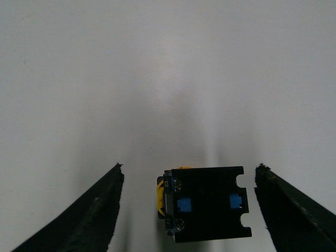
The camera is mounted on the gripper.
Give the straight-line distance between the black electronic module at (205, 202) and the tool tip. Measure in mm.

approx. 19 mm

